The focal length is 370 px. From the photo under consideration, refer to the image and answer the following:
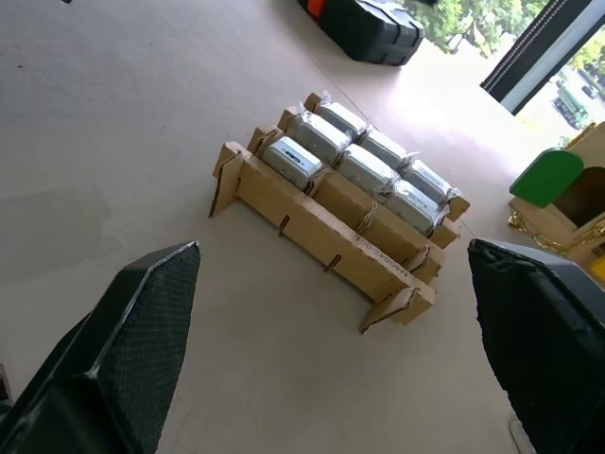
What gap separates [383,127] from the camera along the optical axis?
44.8 centimetres

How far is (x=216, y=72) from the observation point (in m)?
0.38

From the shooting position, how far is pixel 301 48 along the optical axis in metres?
0.49

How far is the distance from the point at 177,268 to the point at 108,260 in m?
0.15

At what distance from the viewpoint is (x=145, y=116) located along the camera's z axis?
0.30 m

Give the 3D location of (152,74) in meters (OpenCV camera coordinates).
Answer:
(-0.133, -0.141, 0.337)

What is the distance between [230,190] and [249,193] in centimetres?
1.4

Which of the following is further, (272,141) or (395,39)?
(395,39)

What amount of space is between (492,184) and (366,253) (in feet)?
0.96

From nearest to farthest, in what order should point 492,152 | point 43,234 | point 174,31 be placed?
point 43,234 < point 174,31 < point 492,152

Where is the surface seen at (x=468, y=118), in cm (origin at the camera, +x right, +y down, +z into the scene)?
(26.4, -17.1, 57.4)

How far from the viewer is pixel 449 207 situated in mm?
330

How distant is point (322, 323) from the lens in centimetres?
24.7

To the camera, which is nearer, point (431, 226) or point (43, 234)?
point (43, 234)

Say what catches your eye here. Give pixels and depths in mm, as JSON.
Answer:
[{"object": "tray", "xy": [321, 227], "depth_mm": 261}]

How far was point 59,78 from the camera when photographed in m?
0.29

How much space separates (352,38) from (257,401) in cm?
49.5

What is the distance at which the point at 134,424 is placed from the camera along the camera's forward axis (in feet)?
0.21
